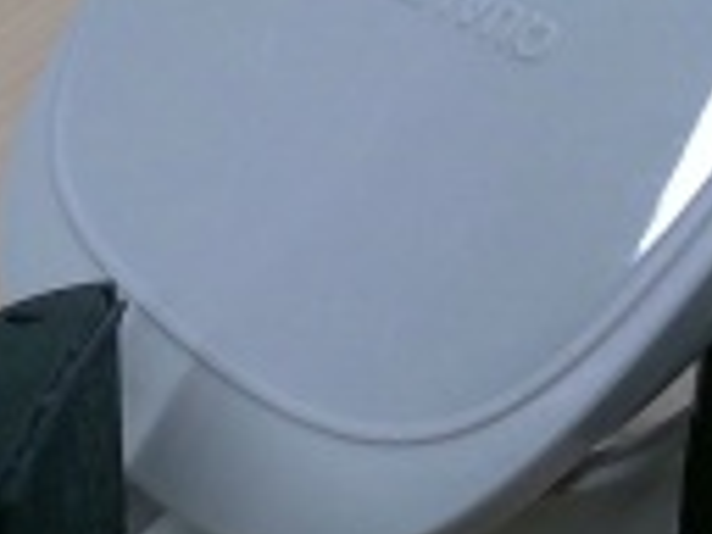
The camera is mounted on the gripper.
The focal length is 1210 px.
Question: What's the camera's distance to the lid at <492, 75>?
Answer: Approx. 10.1 centimeters.

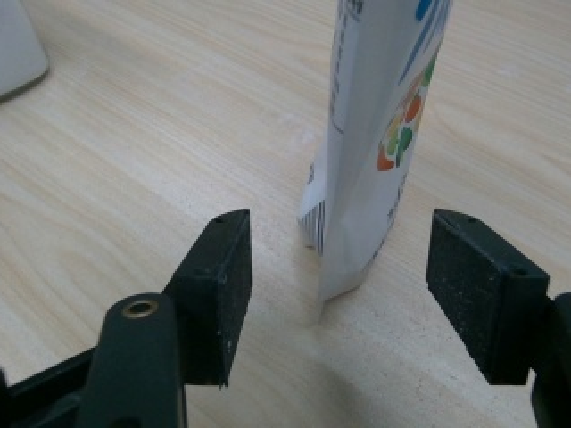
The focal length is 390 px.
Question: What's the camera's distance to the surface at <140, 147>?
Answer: Approx. 19.6 centimeters.

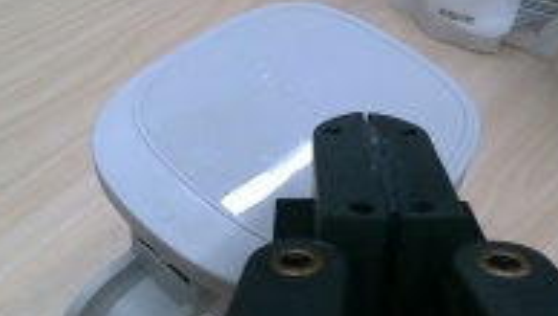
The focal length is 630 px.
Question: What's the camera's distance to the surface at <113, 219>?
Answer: Approx. 26.2 centimeters.

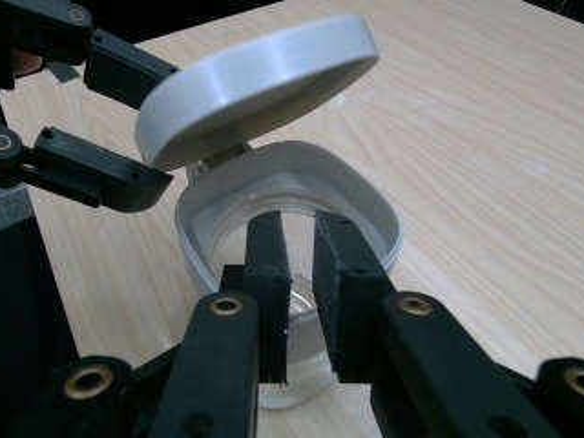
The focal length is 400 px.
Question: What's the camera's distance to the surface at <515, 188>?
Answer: Approx. 30.3 centimeters.

